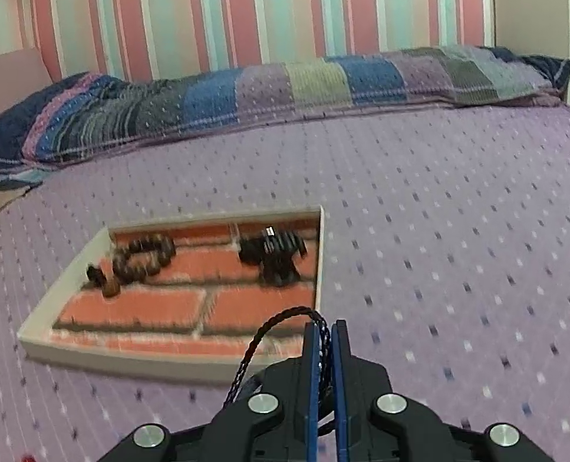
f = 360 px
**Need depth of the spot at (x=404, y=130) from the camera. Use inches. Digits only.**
32.8

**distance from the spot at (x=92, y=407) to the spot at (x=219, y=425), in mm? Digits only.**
291

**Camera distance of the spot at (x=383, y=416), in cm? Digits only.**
6.5

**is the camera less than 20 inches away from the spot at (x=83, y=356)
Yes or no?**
Yes.

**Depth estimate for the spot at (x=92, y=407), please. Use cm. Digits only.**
27.2

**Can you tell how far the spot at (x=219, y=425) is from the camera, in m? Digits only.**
0.065

